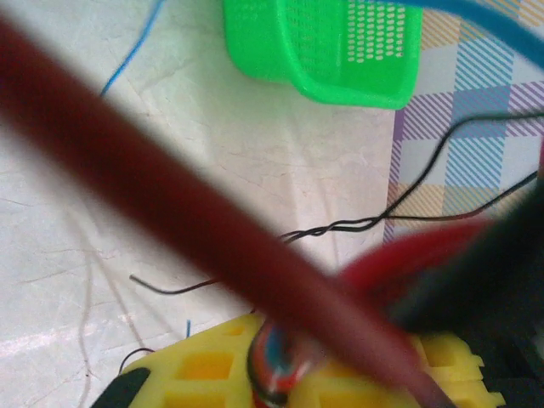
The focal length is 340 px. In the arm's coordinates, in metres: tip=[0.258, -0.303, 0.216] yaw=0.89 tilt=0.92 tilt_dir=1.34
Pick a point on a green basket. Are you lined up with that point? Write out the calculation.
Green basket: pixel (346, 51)
Where the gripper would land if lowered straight down: (42, 240)
Error right in the picture ≈ 0.347 m
Error up in the picture ≈ 0.201 m
Picture right, in the arm's axes = (cos(yaw), sin(yaw)) = (cos(0.89), sin(0.89)) = (0.629, 0.777)
Picture up, in the arm's axes = (-sin(yaw), cos(yaw)) = (-0.777, 0.629)
Move = error right * picture right + error up * picture up = 0.347 * (0.629, 0.777) + 0.201 * (-0.777, 0.629) = (0.062, 0.396) m
Goal = tip + move = (0.258, -0.303) + (0.062, 0.396) = (0.320, 0.093) m
Distance to move = sqrt(0.062^2 + 0.396^2) = 0.401 m
Lined up (within 0.02 m)? 0.401 >= 0.02, so no
